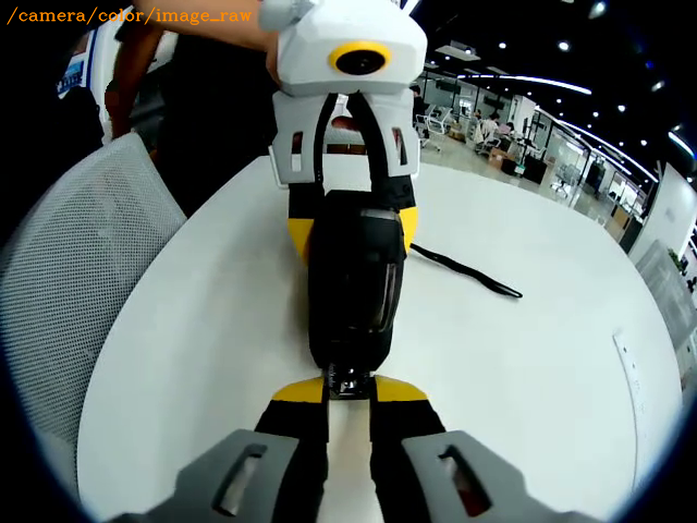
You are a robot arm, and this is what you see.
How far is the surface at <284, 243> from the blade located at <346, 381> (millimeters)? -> 151
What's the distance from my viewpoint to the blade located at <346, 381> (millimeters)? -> 113
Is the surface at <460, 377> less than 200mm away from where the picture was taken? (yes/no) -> Yes
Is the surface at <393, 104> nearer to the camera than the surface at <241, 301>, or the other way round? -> surface at <393, 104>
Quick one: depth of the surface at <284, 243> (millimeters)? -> 220
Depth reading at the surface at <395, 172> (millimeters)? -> 139
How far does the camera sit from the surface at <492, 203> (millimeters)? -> 342
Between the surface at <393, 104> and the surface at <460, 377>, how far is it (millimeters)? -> 186
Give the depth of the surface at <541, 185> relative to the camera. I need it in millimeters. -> 3288
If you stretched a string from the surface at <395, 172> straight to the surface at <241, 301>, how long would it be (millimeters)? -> 148
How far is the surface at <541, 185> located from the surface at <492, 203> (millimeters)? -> 4930
